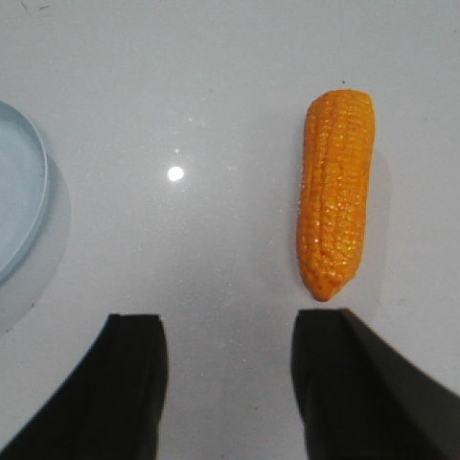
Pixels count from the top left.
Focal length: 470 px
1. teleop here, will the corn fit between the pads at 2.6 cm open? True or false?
false
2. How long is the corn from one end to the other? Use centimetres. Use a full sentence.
Along its longest axis, the corn measures 12.9 cm.
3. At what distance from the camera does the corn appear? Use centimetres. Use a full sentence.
Measured from the camera, the corn is 28.4 cm away.
